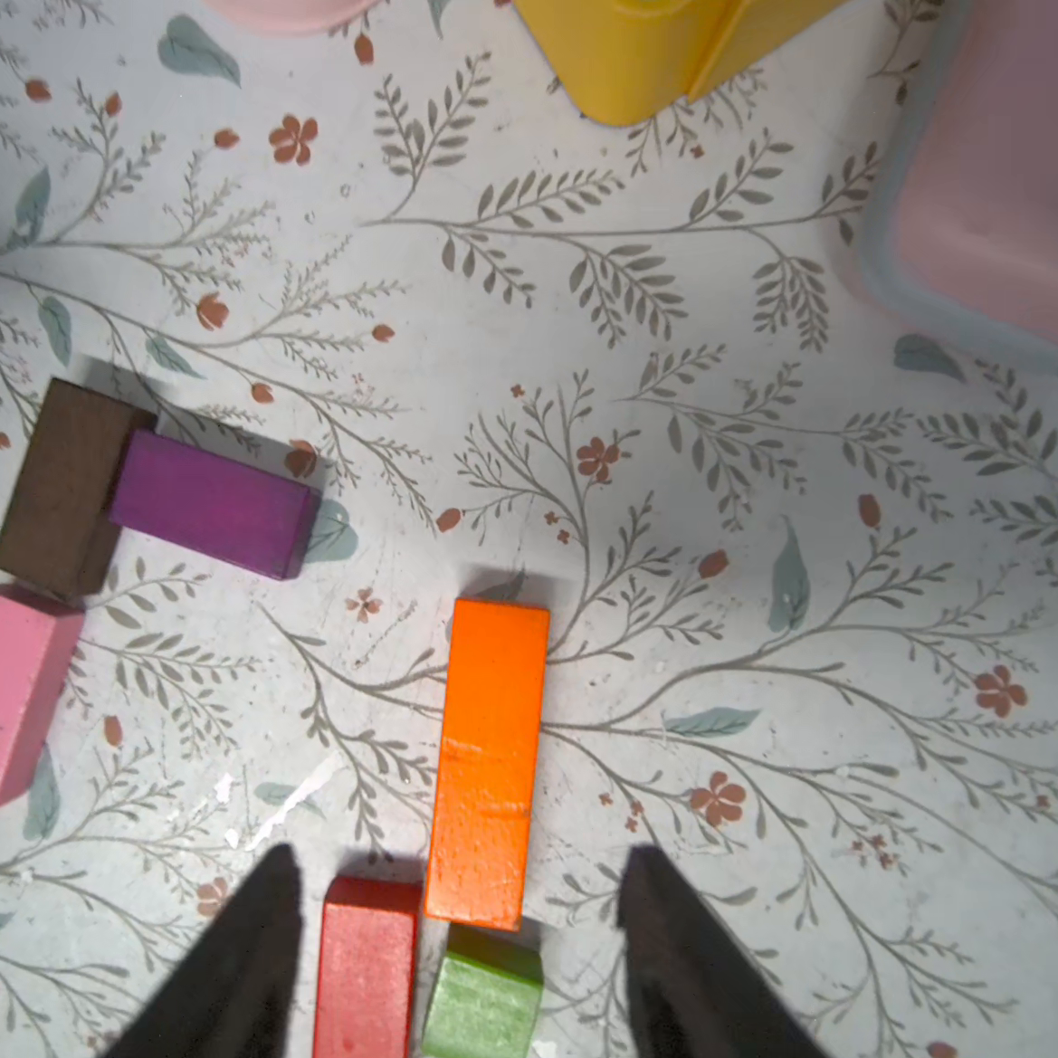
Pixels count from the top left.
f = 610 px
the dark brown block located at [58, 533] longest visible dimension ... 6.0 cm.
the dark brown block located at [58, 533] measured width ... 3.1 cm.
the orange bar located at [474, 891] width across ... 2.9 cm.
